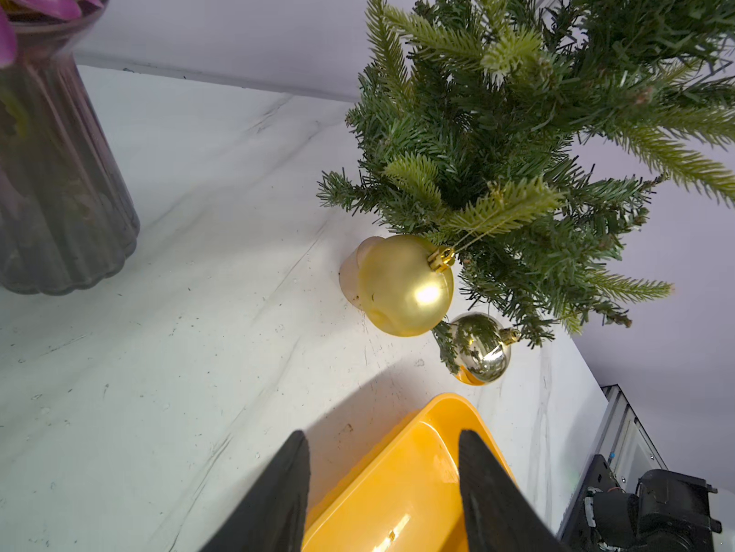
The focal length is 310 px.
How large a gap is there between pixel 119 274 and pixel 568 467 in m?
0.640

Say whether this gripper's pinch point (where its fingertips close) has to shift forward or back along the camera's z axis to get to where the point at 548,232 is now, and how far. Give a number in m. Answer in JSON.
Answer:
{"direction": "forward", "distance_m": 0.071}

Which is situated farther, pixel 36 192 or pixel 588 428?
pixel 588 428

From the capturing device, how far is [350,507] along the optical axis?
0.971 feet

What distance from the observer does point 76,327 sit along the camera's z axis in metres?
0.257

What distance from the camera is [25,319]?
0.245 m

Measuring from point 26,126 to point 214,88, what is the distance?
307mm

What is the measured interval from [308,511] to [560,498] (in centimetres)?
39.1

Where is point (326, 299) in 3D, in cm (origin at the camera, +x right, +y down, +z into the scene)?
(-4.8, 2.6, 37.8)

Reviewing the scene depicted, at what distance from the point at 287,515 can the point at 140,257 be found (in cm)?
30.2

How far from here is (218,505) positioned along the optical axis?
0.255 meters

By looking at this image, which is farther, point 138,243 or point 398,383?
point 398,383

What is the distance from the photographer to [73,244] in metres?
0.228

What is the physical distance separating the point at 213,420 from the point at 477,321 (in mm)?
235

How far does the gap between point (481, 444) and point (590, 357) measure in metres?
0.787

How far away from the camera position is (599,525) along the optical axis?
16.46 inches

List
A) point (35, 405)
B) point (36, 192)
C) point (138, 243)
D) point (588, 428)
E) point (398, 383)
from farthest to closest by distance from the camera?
point (588, 428) → point (398, 383) → point (138, 243) → point (35, 405) → point (36, 192)

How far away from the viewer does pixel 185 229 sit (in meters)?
0.328

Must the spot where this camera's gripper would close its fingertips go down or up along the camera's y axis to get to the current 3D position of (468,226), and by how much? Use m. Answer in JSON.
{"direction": "up", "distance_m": 0.075}

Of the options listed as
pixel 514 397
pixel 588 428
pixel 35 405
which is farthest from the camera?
pixel 588 428

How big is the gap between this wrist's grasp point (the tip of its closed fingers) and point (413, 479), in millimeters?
293

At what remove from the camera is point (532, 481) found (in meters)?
0.427

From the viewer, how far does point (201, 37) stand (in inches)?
15.82

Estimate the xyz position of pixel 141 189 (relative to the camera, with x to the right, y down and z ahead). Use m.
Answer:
(-0.222, -0.080, 0.322)

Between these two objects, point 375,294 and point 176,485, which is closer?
point 375,294

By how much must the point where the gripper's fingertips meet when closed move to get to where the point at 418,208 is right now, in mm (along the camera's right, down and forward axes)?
(25, -89, 97)

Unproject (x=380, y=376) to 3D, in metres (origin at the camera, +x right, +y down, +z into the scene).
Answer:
(0.017, 0.113, 0.372)
